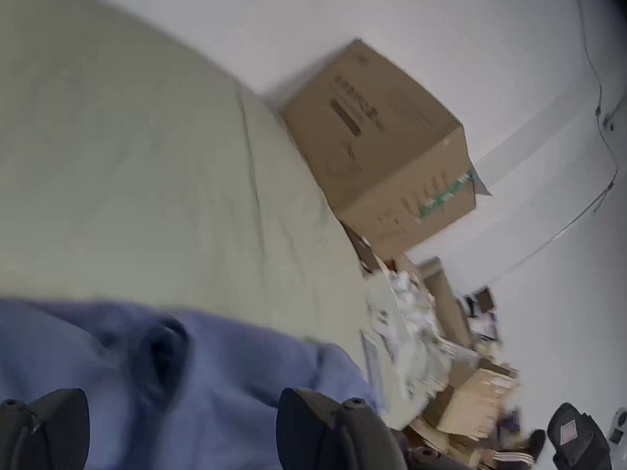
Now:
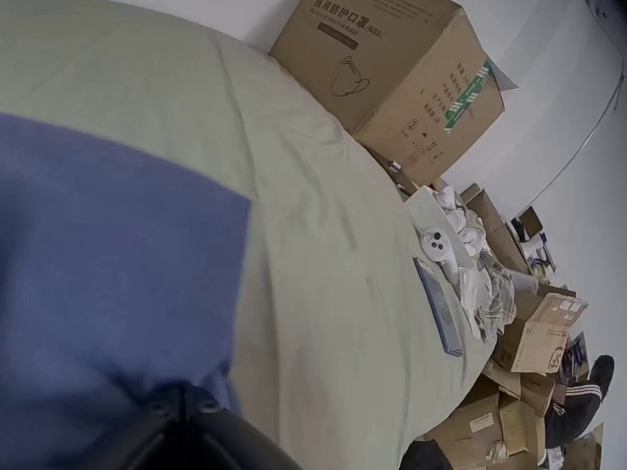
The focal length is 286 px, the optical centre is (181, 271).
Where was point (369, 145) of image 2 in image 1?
[347, 223]
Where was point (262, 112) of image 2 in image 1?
[272, 196]
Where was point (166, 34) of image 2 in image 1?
[206, 91]
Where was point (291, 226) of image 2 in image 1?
[281, 304]
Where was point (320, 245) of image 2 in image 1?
[295, 318]
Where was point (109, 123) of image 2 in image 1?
[180, 208]
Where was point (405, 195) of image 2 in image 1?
[366, 273]
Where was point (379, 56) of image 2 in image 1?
[376, 149]
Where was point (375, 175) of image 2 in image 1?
[344, 257]
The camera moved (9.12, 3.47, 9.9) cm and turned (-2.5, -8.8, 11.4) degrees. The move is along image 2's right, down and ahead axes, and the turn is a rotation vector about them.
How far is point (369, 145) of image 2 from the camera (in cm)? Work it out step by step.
In image 1: (347, 223)
Lens distortion: too large to triangulate
Depth ≈ 60.6 cm
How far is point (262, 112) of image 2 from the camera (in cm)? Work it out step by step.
In image 1: (272, 196)
Lens distortion: too large to triangulate
Depth ≈ 36.7 cm
